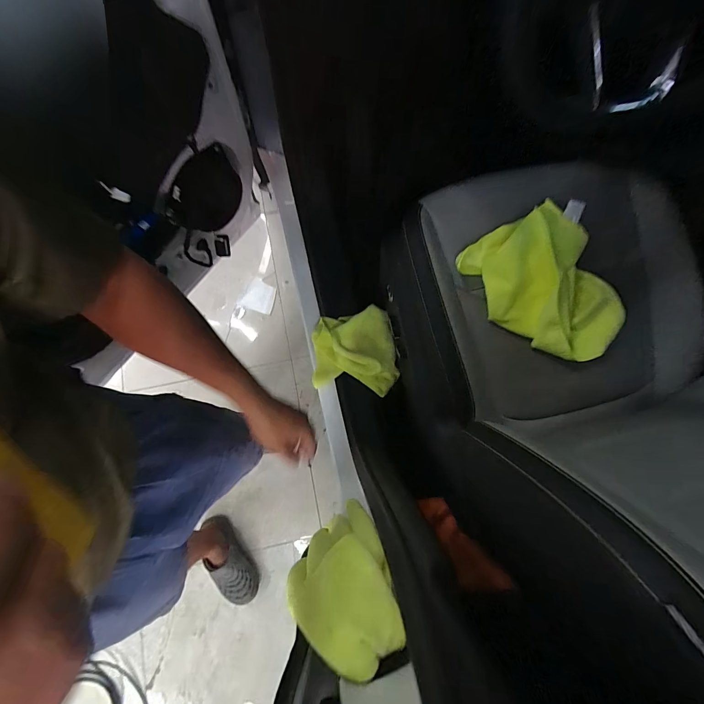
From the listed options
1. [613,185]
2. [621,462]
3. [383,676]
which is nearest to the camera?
[383,676]

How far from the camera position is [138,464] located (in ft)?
1.517

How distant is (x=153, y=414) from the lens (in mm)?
514

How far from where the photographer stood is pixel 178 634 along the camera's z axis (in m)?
1.125

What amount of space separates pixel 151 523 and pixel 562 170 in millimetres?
886

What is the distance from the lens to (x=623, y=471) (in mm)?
407

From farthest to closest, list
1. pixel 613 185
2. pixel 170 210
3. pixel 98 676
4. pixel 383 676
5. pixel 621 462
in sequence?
pixel 98 676
pixel 170 210
pixel 613 185
pixel 621 462
pixel 383 676

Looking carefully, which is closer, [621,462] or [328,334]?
[621,462]

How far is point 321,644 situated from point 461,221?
69.9 cm

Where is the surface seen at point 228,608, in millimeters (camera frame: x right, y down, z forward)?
(-399, 827, 1146)

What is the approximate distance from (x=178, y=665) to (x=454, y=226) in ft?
4.897

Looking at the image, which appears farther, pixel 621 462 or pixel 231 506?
pixel 231 506

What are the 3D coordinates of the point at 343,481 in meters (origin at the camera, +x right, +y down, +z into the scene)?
(-0.019, 0.291, 0.800)

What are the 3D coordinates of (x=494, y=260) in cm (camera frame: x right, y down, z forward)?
(24.1, -15.5, 60.1)

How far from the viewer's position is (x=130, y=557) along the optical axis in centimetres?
48.0

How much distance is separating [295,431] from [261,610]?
97.9 centimetres

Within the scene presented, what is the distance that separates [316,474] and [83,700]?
948 millimetres

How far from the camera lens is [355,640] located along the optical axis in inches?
13.36

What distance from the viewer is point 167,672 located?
1112 millimetres

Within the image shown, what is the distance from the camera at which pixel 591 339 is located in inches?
23.78

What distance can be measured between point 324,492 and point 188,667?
2.183ft

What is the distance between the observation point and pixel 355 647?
33.8 centimetres

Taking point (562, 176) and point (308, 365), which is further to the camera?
point (308, 365)
